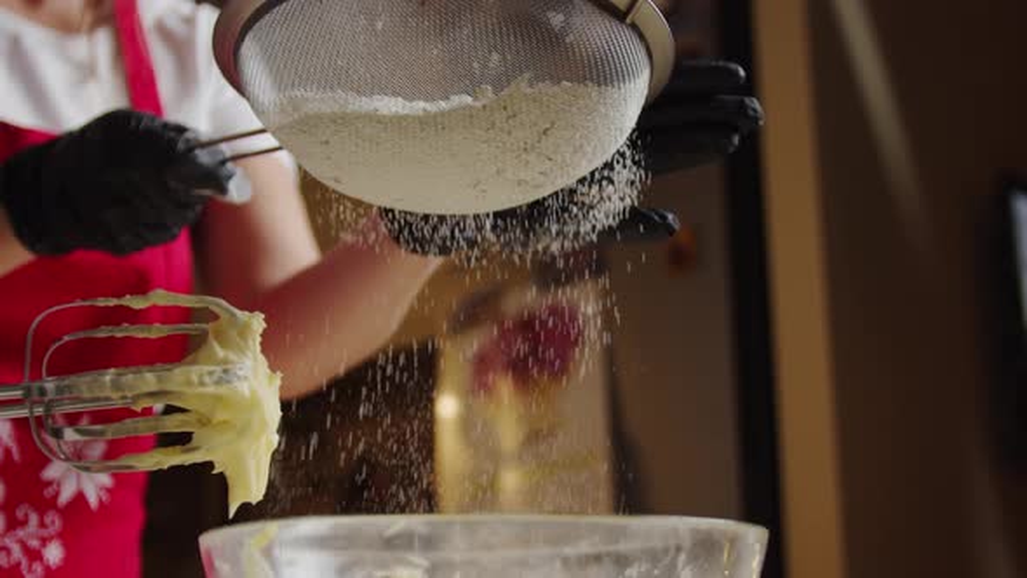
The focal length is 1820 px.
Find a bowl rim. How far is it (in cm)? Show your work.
Location: (460, 519)
Edges: (199, 540), (763, 530)
Size in pixels = sqrt((763 - 199)**2 + (540 - 530)**2) = 564 px
Actual size ~ 25.6 cm
Depth = focal length * actual size / size in pixels = 1820 * 25.6 / 564 = 82.6 cm
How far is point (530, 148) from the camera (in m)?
0.83
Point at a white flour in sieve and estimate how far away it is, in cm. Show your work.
Location: (458, 141)
Edges: (288, 148), (629, 131)
Size in pixels = sqrt((629 - 288)**2 + (148 - 131)**2) = 341 px
Actual size ~ 15.7 cm
Depth = focal length * actual size / size in pixels = 1820 * 15.7 / 341 = 83.8 cm
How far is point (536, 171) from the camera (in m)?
0.85
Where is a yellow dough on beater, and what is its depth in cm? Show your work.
Location: (218, 406)
Edges: (195, 296), (241, 504)
Size in pixels = sqrt((241 - 195)**2 + (504 - 296)**2) = 213 px
Actual size ~ 9.3 cm
Depth = focal length * actual size / size in pixels = 1820 * 9.3 / 213 = 79.5 cm
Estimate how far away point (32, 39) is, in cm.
111.4
